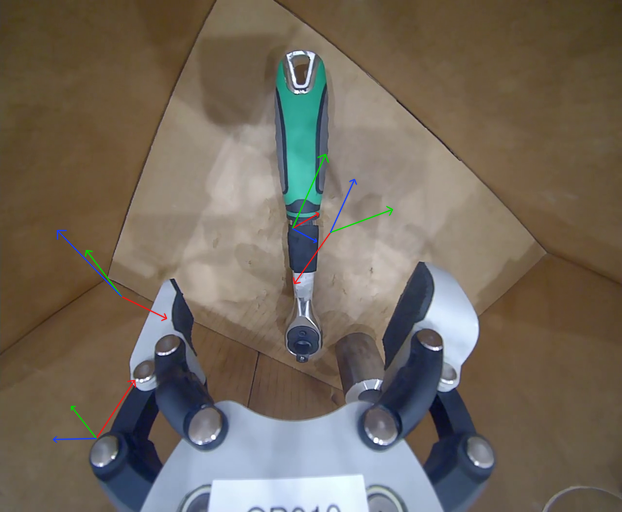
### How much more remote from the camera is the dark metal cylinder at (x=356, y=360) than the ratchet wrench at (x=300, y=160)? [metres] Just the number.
0.05

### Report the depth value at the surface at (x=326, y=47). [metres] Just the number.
0.13

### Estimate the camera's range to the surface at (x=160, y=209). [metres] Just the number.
0.17

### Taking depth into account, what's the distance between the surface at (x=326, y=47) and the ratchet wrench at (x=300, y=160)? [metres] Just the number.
0.07

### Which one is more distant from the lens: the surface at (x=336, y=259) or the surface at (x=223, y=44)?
surface at (x=336, y=259)

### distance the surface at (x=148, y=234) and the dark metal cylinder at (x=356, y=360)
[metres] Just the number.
0.19

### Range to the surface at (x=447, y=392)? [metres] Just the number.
0.08

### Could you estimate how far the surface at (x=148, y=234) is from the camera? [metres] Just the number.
0.17

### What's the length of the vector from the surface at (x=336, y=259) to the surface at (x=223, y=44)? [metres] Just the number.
0.16

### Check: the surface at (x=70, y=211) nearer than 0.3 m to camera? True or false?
true

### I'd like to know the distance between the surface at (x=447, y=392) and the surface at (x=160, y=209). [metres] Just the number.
0.20

